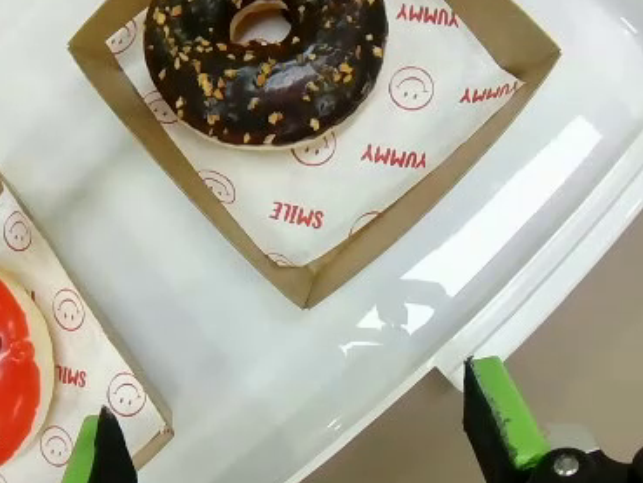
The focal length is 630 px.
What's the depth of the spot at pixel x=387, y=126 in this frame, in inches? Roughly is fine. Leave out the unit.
10
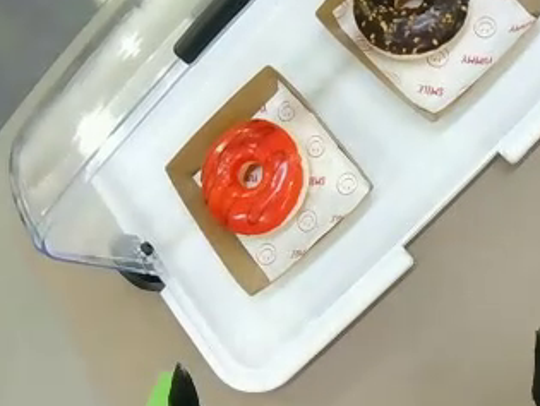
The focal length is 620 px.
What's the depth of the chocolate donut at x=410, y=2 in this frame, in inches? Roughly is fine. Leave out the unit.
18
